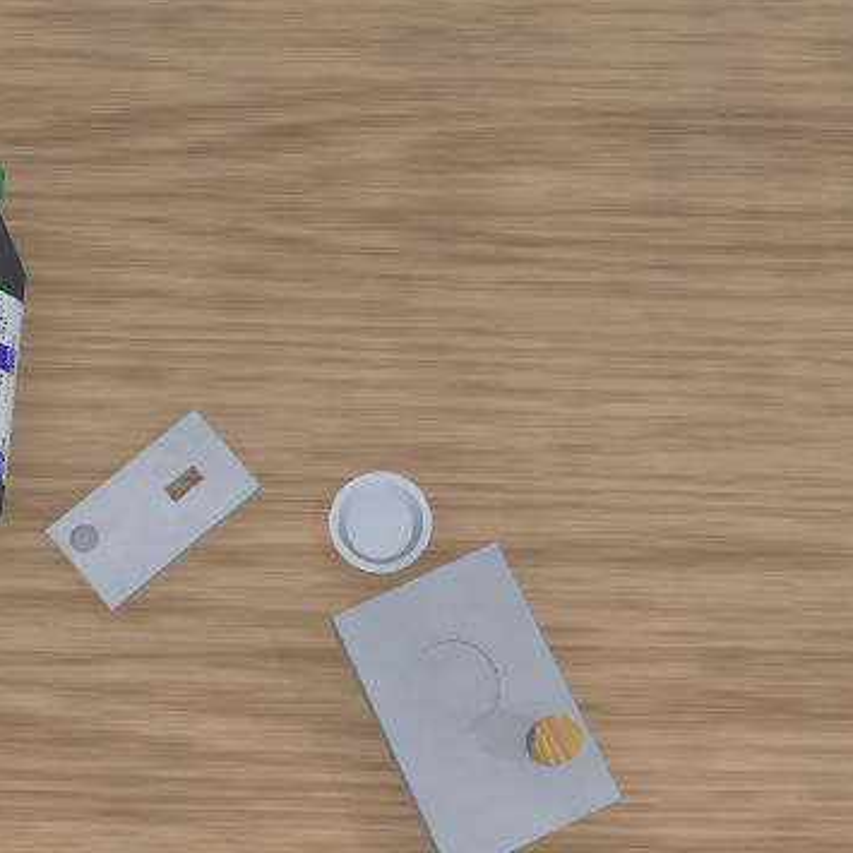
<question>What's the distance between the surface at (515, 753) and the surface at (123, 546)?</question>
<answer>222 mm</answer>
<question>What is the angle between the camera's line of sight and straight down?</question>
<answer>15 deg</answer>
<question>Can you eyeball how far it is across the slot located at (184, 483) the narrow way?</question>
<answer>9 mm</answer>
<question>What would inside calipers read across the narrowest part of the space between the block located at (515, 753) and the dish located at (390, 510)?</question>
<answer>12 mm</answer>
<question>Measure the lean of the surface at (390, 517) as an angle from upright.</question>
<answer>90 deg</answer>
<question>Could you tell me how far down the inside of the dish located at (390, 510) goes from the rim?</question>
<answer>9 mm</answer>
